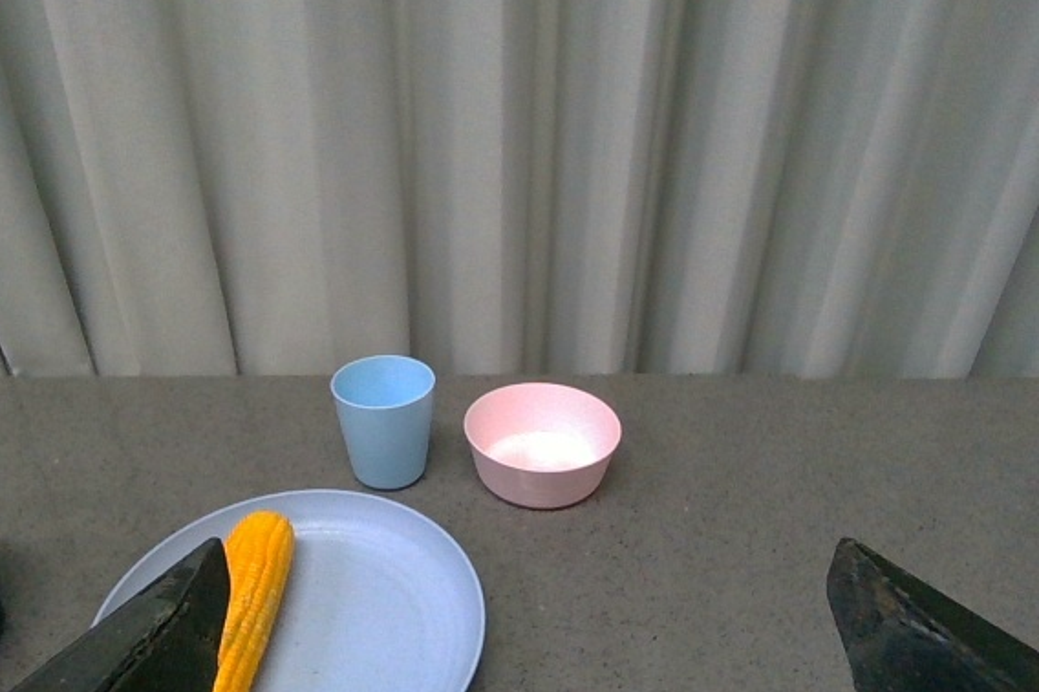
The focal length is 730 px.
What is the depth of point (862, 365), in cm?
72.2
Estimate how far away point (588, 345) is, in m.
0.713
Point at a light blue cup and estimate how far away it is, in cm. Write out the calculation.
Position in the image: (390, 456)
Edges: (341, 422), (430, 422)
Span in pixels = 430 - 341 = 89 px
True span ~ 6.5 cm
Distance from the camera = focal length * true span / span in pixels = 730 * 6.5 / 89 = 53.3 cm
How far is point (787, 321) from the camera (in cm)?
71.0
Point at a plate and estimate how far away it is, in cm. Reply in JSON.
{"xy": [374, 650], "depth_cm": 42.2}
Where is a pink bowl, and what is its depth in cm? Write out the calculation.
Position in the image: (546, 440)
Edges: (471, 445), (615, 445)
Span in pixels = 615 - 471 = 144 px
True span ~ 11.1 cm
Distance from the camera = focal length * true span / span in pixels = 730 * 11.1 / 144 = 56.3 cm
